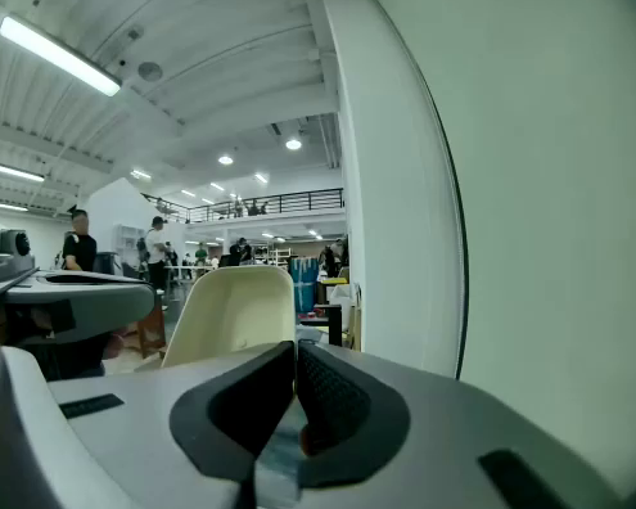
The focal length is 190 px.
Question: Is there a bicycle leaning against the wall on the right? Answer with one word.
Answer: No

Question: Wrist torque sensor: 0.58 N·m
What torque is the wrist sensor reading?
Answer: 0.58 N·m

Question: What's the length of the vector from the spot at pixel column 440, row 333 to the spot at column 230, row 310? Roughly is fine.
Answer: 49 centimetres

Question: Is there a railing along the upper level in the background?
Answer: Yes, there is a dark railing.

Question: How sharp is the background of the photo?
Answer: The background is somewhat soft, with little fine detail visible.

